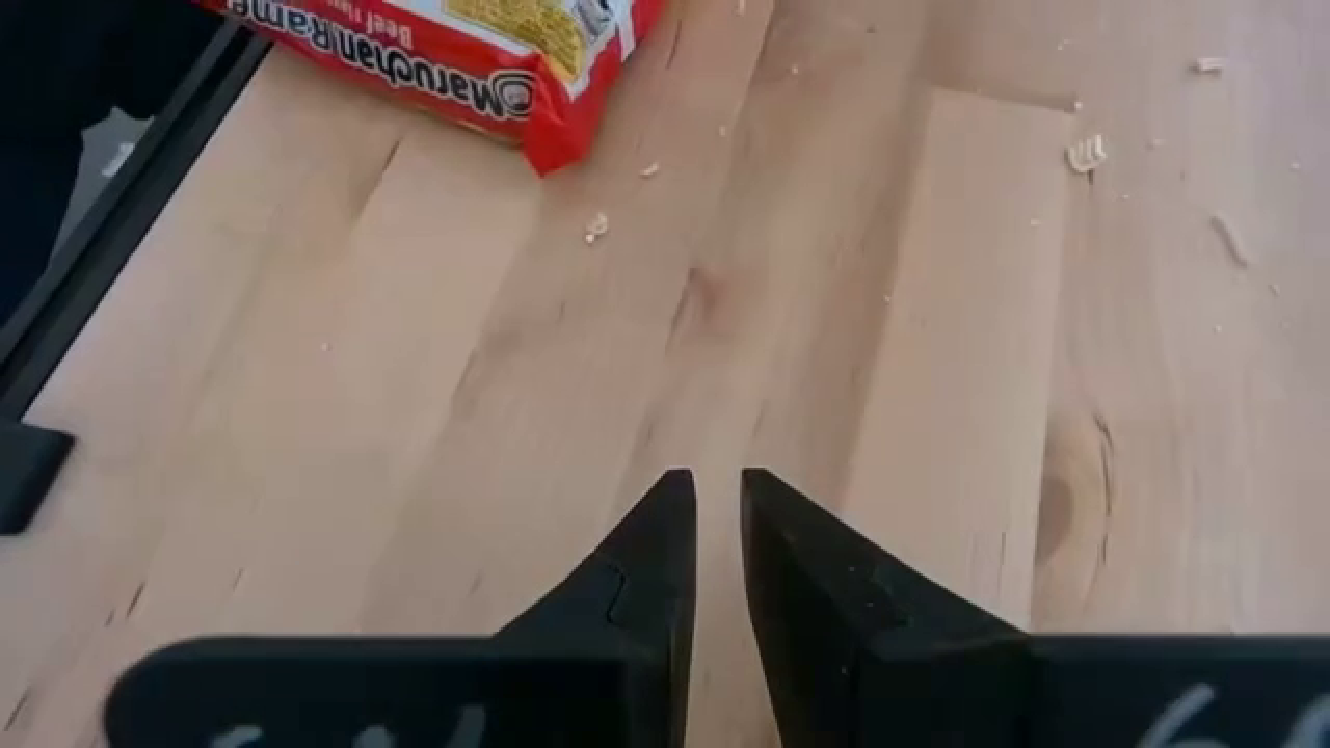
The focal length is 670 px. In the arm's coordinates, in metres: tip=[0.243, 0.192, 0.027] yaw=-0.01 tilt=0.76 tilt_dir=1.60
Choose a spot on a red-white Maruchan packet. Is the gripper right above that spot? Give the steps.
Red-white Maruchan packet: pixel (506, 63)
Going straight down, the gripper lands at: (714, 538)
Error right in the picture: about -0.049 m
Error up in the picture: about 0.112 m
Picture right, in the arm's axes = (cos(yaw), sin(yaw)) = (cos(-0.01), sin(-0.01)) = (1.000, -0.010)
Picture up, in the arm's axes = (-sin(yaw), cos(yaw)) = (0.010, 1.000)
Move = error right * picture right + error up * picture up = -0.049 * (1.000, -0.010) + 0.112 * (0.010, 1.000) = (-0.048, 0.112) m
Goal = tip + move = (0.243, 0.192) + (-0.048, 0.112) = (0.195, 0.304) m
Distance to move = sqrt((-0.048)^2 + 0.112^2) = 0.122 m
Lined up (within 0.02 m)? 0.122 >= 0.02, so no
